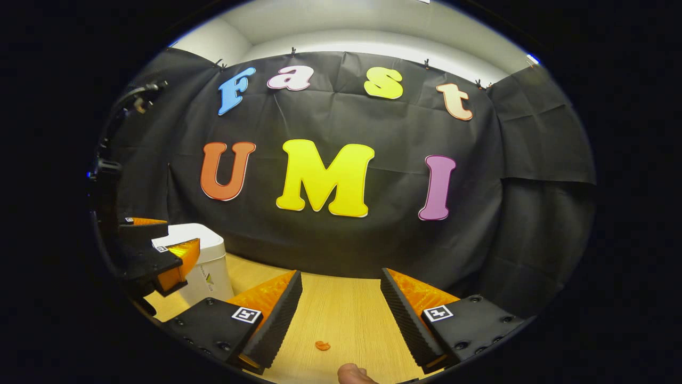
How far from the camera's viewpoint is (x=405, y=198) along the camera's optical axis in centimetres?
60.9

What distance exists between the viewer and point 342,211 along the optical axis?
0.629 metres

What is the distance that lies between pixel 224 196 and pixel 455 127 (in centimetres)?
111.4

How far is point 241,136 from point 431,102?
90.4 cm

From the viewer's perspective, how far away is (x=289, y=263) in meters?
0.692

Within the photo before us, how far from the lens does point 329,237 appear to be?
645mm

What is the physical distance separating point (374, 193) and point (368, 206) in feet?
0.191

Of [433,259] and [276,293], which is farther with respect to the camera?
[433,259]

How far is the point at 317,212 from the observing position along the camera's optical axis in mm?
635

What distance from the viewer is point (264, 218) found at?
0.651 m

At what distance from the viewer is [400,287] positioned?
0.104 meters

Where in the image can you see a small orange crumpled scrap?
(322,346)

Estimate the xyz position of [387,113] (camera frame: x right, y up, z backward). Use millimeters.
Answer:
(185, 395, -606)

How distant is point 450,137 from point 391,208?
44.3 cm

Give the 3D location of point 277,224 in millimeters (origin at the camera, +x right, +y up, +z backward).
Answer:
(-265, -124, -651)

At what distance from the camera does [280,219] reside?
647 mm

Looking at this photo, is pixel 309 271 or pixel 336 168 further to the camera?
pixel 309 271

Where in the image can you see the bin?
(205, 266)

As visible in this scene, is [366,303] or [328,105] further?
[328,105]
